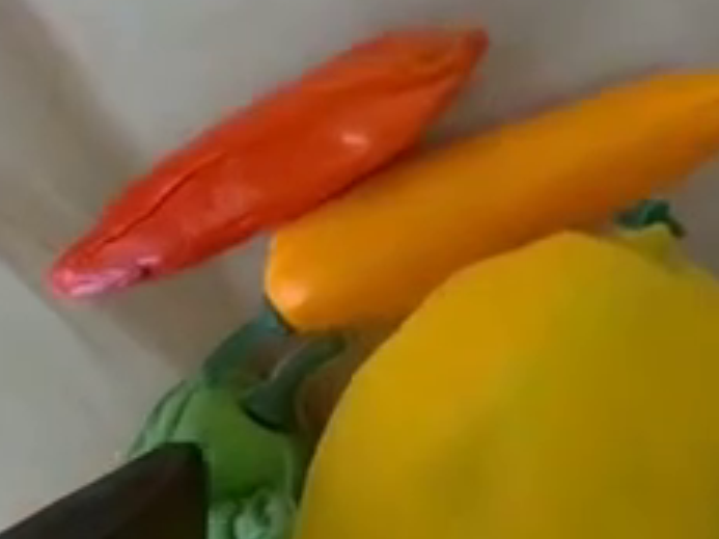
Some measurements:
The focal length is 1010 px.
Is the green pepper at (225, 415) on the right-hand or left-hand side of the red pepper at (343, 119) in this picture?
Left.

If the yellow fruit at (543, 515) were picked up and set down at the red pepper at (343, 119), which way would it have moved across the image: left or right?
Left.

Moving the red pepper at (343, 119) toward the green pepper at (225, 415): up or down, as seen in the picture?
Down.

Which vertical direction in the frame gets the yellow fruit at (543, 515) over to the red pepper at (343, 119)?
Up.

